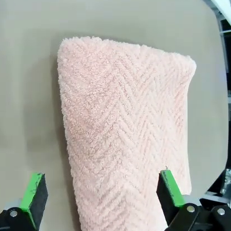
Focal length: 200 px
Question: Does the spot at pixel <128, 175> fall at a range of less than 300 millimetres from the camera?
Answer: Yes.

Question: Give an estimate of the distance between the spot at pixel <128, 175> and the towel at <126, 145>.
Answer: ~29 millimetres

Question: Range to the spot at pixel <77, 78>?
Answer: 164 millimetres or so.

Question: How far off is the towel at <126, 145> from whoever took this picture?
Answer: 184 millimetres, roughly.

Question: Of the two, the spot at pixel <195, 27> and the spot at pixel <146, 175>, which is closest to the camera?
Answer: The spot at pixel <146, 175>, by the look of it.

Question: The spot at pixel <208, 146> — depth?
Answer: It's roughly 516 millimetres from the lens.

Question: How far away from the viewer does the spot at pixel <127, 150> sit?
Answer: That's 185 millimetres.

